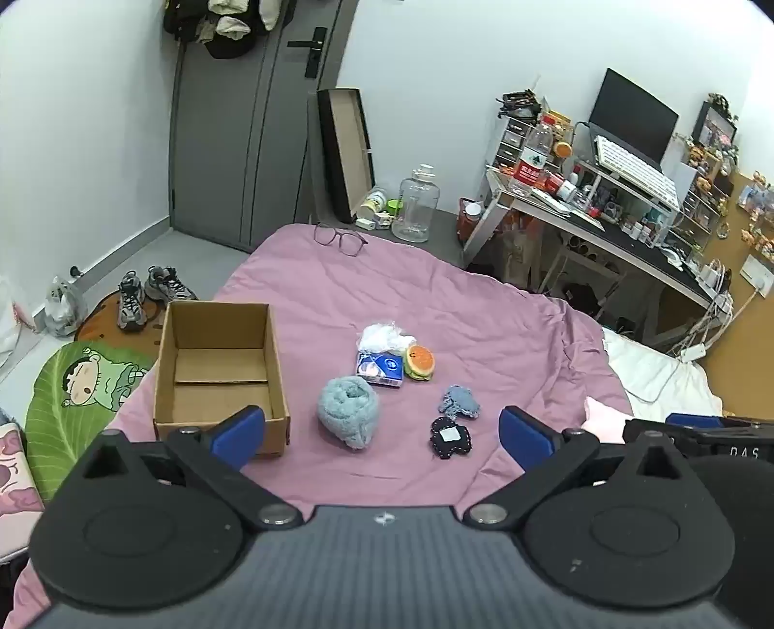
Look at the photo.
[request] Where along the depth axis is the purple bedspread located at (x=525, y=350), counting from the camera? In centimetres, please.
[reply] The purple bedspread located at (x=525, y=350) sits 71.3 centimetres from the camera.
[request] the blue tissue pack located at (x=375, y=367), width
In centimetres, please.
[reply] To grasp the blue tissue pack located at (x=375, y=367), the gripper must open about 7.4 centimetres.
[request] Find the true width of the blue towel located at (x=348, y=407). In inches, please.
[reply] The width of the blue towel located at (x=348, y=407) is 3.4 inches.
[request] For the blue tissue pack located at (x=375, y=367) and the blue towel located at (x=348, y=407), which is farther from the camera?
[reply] Between the blue towel located at (x=348, y=407) and the blue tissue pack located at (x=375, y=367), the one that lies farther from the camera is the blue tissue pack.
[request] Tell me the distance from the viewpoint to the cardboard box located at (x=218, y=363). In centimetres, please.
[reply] Relative to the camera, the cardboard box located at (x=218, y=363) sits at a depth of 50.8 centimetres.
